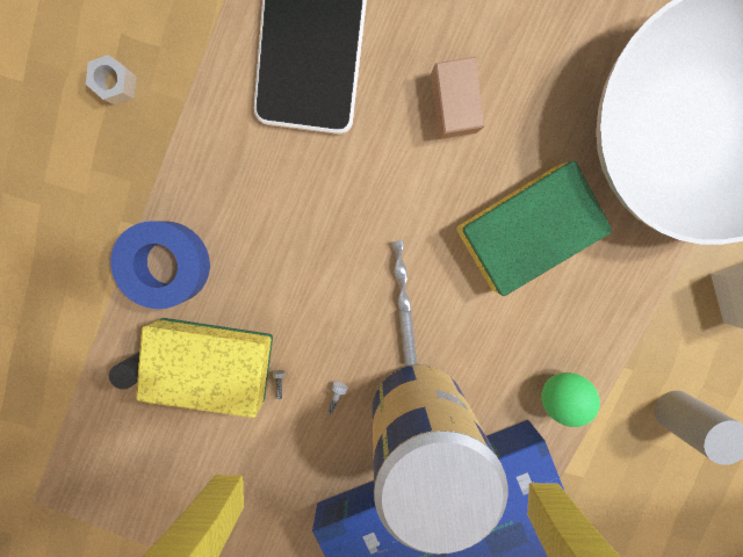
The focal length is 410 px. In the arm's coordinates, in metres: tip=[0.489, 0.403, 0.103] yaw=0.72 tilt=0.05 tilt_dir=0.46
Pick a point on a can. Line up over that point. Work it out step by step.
Can: at (433, 463)
Going straight down, the gripper lands at: (374, 330)
Error right in the image: about 0.030 m
Error up in the image: about -0.043 m
Image right, in the arm's axes = (cos(yaw), sin(yaw)) = (cos(0.72), sin(0.72)) = (0.752, 0.659)
Image up, in the arm's axes = (-sin(yaw), cos(yaw)) = (-0.659, 0.752)
Move = error right * image right + error up * image up = 0.030 * (0.752, 0.659) + (-0.043) * (-0.659, 0.752) = (0.051, -0.013) m
Goal = tip + move = (0.489, 0.403) + (0.051, -0.013) = (0.540, 0.390) m
Distance to move = sqrt(0.051^2 + (-0.013)^2) = 0.053 m
Lined up already (within 0.02 m)? 0.053 >= 0.02, so no
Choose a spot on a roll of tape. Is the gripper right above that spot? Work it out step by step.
Roll of tape: at (139, 274)
Going straight down, the gripper lands at: (374, 330)
Error right in the image: about -0.172 m
Error up in the image: about 0.045 m
Image right, in the arm's axes = (cos(yaw), sin(yaw)) = (cos(0.72), sin(0.72)) = (0.752, 0.659)
Image up, in the arm's axes = (-sin(yaw), cos(yaw)) = (-0.659, 0.752)
Move = error right * image right + error up * image up = -0.172 * (0.752, 0.659) + 0.045 * (-0.659, 0.752) = (-0.159, -0.080) m
Goal = tip + move = (0.489, 0.403) + (-0.159, -0.080) = (0.330, 0.323) m
Distance to move = sqrt((-0.159)^2 + (-0.080)^2) = 0.178 m
Lined up (within 0.02 m)? 0.178 >= 0.02, so no
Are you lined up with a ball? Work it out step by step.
Ball: at (570, 399)
Going straight down, the gripper lands at: (374, 330)
Error right in the image: about 0.140 m
Error up in the image: about -0.040 m
Image right, in the arm's axes = (cos(yaw), sin(yaw)) = (cos(0.72), sin(0.72)) = (0.752, 0.659)
Image up, in the arm's axes = (-sin(yaw), cos(yaw)) = (-0.659, 0.752)
Move = error right * image right + error up * image up = 0.140 * (0.752, 0.659) + (-0.040) * (-0.659, 0.752) = (0.132, 0.062) m
Goal = tip + move = (0.489, 0.403) + (0.132, 0.062) = (0.621, 0.465) m
Distance to move = sqrt(0.132^2 + 0.062^2) = 0.146 m
Lined up (within 0.02 m)? 0.146 >= 0.02, so no
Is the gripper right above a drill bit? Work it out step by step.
Drill bit: at (404, 306)
Going straight down, the gripper lands at: (374, 330)
Error right in the image: about 0.023 m
Error up in the image: about 0.020 m
Image right, in the arm's axes = (cos(yaw), sin(yaw)) = (cos(0.72), sin(0.72)) = (0.752, 0.659)
Image up, in the arm's axes = (-sin(yaw), cos(yaw)) = (-0.659, 0.752)
Move = error right * image right + error up * image up = 0.023 * (0.752, 0.659) + 0.020 * (-0.659, 0.752) = (0.004, 0.030) m
Goal = tip + move = (0.489, 0.403) + (0.004, 0.030) = (0.493, 0.433) m
Distance to move = sqrt(0.004^2 + 0.030^2) = 0.030 m
Lined up (within 0.02 m)? 0.030 >= 0.02, so no
